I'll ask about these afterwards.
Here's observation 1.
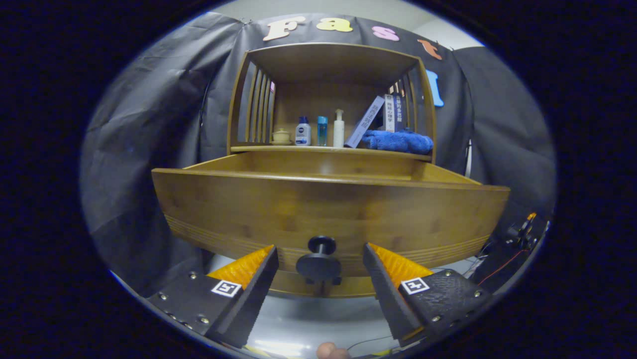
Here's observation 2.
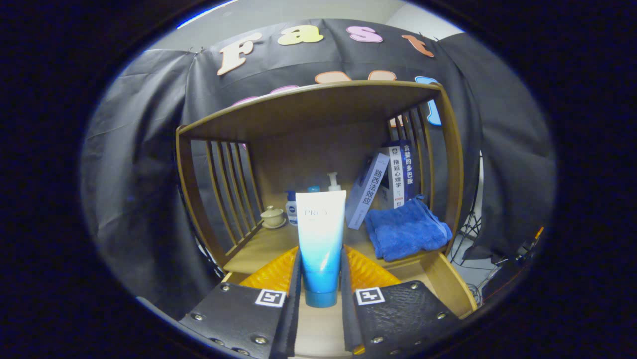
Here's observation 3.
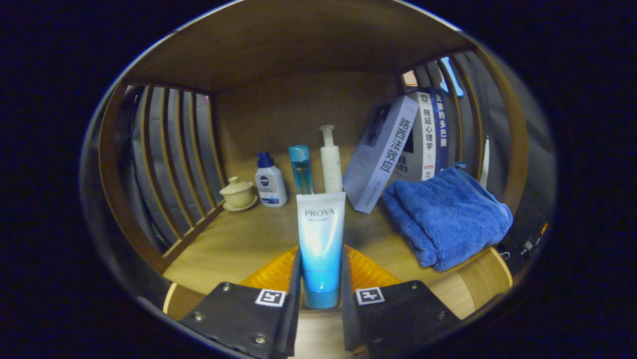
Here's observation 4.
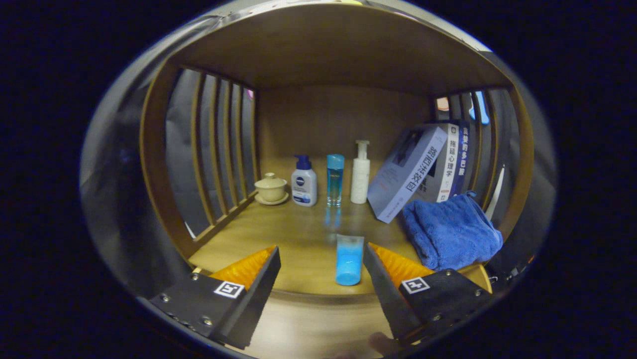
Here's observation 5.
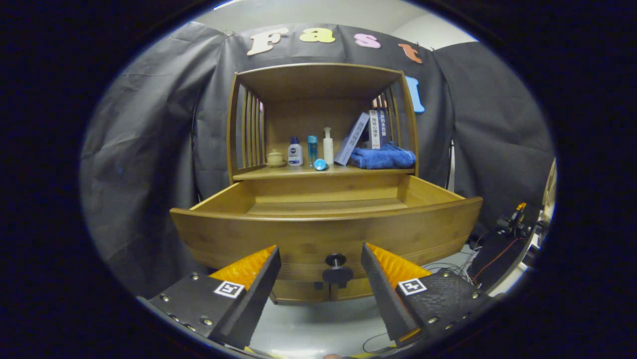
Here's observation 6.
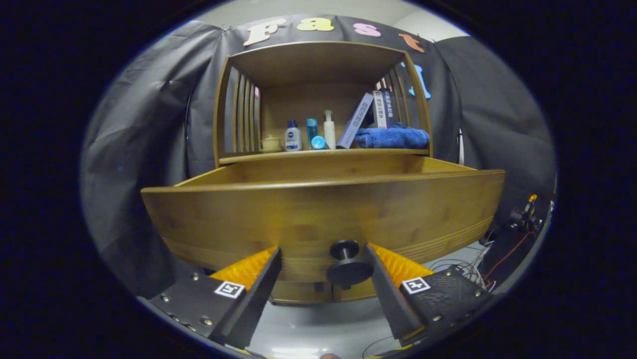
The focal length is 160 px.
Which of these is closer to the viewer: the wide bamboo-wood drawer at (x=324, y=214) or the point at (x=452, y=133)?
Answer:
The wide bamboo-wood drawer at (x=324, y=214) is closest.
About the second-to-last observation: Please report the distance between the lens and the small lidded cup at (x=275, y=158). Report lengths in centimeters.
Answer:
Estimated at 64.3 centimetres.
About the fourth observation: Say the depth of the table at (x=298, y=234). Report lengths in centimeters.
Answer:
I'd estimate 28.8 centimetres.
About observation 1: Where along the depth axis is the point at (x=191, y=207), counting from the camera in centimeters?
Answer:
It's 14.7 centimetres away.
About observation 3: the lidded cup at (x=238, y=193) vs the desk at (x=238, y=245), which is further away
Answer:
The lidded cup, it's more distant.
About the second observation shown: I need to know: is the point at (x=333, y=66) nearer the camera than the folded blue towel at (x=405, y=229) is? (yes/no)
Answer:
no
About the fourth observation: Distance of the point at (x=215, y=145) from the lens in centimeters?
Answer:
Looks like 25.0 centimetres.
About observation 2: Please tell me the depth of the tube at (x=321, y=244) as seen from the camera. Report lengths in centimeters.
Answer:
Estimated at 11.6 centimetres.
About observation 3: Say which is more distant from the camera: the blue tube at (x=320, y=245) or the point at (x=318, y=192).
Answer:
The point at (x=318, y=192) is deeper.
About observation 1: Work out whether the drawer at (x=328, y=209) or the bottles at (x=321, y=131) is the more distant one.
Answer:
Looks like the bottles.
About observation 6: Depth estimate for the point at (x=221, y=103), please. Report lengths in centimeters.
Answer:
31.2 centimetres, roughly.
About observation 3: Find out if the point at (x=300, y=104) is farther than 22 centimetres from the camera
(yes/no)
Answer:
yes
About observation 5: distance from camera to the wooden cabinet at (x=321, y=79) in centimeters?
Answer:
Approximately 47.4 centimetres.
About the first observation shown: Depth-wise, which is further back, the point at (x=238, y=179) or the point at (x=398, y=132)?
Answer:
The point at (x=398, y=132) sits farther back.
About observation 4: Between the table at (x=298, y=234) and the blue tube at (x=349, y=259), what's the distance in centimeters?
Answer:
~12.6 centimetres
